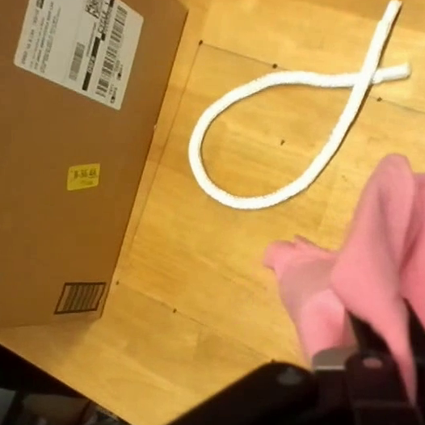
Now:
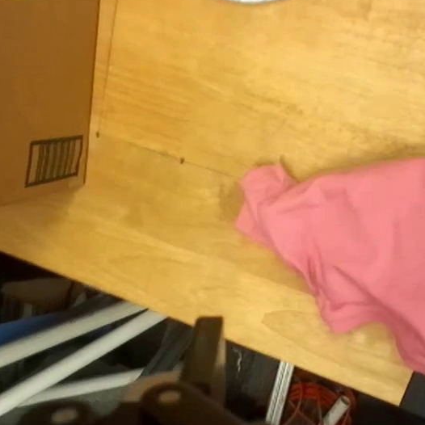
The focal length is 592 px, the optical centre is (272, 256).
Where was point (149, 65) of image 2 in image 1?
[163, 239]
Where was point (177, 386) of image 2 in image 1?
on the gripper
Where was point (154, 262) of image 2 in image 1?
[140, 387]
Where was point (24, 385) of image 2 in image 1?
out of view
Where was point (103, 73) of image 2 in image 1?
[130, 240]
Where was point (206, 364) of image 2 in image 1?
on the gripper
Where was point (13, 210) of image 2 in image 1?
[43, 329]
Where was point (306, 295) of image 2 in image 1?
out of view
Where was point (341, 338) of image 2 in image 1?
out of view
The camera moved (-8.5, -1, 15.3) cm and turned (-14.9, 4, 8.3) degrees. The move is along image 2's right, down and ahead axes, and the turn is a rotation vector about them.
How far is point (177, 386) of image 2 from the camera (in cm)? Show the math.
Same point in image 1: it moves with the camera, so can't triangulate
Depth ≈ 11.7 cm
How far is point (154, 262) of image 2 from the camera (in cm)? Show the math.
Same point in image 1: (140, 387)
Lens distortion: small
Corrected for the turn = (140, 387) rotated by (14.9, -4, -8.3) degrees = (109, 253)
Shift in x = 109 − 154 = -45 px
Pixels from centre = 109 − 272 = -163 px
Depth = (focal length × move right − pixels from centre × move ahead) / shift = (592 × (-8.5) − (-163) × 15.3) / (-45) = (-5032 − (-2493.9)) / (-45) = -2538.1 / (-45) = 56.4 cm
